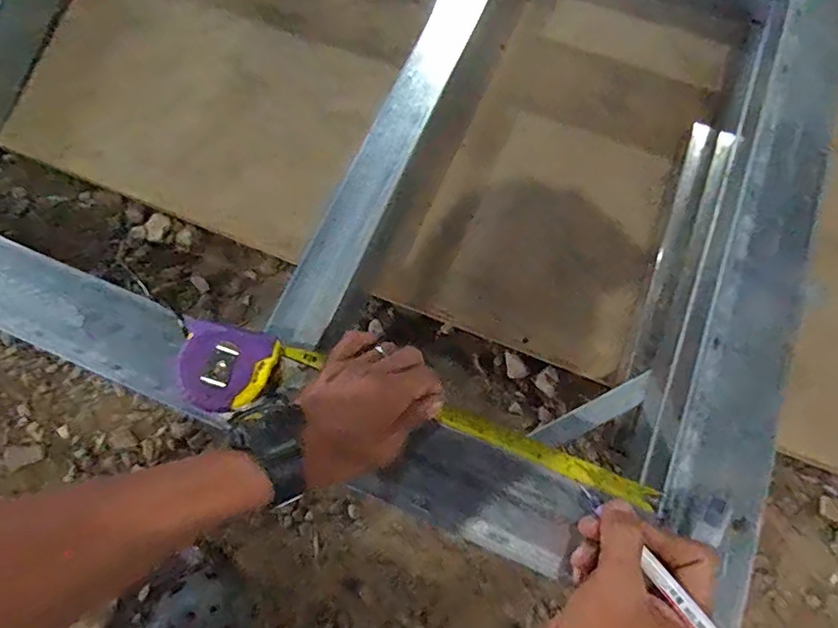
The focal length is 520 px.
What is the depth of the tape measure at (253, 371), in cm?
42.6
